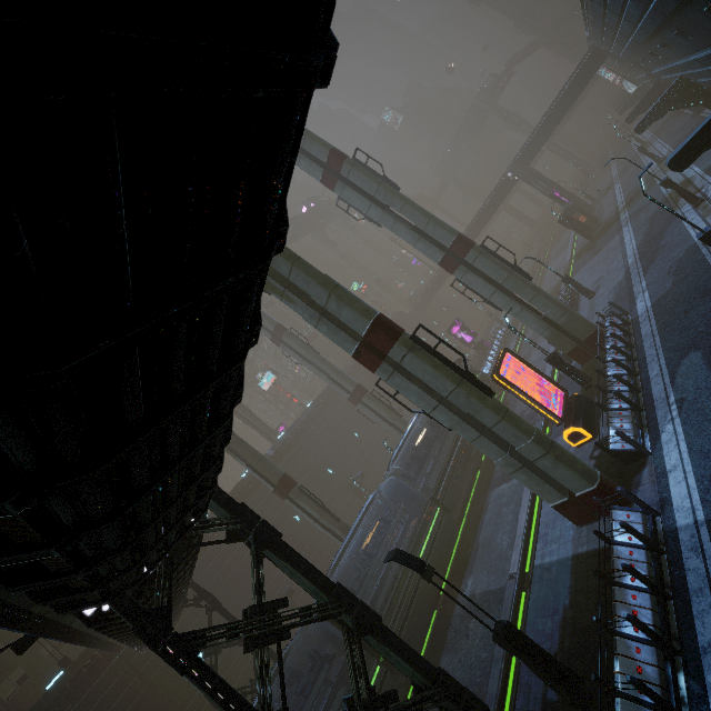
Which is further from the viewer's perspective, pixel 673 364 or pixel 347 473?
pixel 347 473

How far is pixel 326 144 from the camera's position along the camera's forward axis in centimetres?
2097

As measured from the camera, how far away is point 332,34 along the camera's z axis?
2348 millimetres

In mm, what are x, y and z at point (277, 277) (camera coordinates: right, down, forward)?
(-3038, -3038, 13789)

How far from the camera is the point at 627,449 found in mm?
12383

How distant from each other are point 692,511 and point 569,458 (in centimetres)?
304

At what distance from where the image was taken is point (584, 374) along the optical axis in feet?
60.1

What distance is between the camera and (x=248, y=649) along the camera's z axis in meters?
7.90

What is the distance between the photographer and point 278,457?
38.4 metres

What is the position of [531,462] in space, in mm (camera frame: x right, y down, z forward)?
(6273, 3819, 12664)

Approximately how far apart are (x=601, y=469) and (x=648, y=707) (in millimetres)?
7817

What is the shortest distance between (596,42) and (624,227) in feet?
63.6

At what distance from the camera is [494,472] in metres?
24.0

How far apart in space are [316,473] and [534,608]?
28652 mm

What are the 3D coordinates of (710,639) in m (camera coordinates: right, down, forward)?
(7.46, 5.97, 7.47)

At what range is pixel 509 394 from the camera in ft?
104

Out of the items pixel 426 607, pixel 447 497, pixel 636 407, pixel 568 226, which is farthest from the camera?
pixel 568 226

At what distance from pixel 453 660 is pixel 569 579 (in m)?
7.72

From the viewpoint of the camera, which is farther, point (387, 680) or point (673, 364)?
point (387, 680)

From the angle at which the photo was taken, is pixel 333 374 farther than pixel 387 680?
Yes

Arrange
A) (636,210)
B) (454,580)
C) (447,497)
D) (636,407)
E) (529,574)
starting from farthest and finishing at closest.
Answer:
(636,210) > (447,497) > (454,580) > (529,574) > (636,407)

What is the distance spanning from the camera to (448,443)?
24875 millimetres

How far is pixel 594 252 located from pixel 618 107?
137 ft
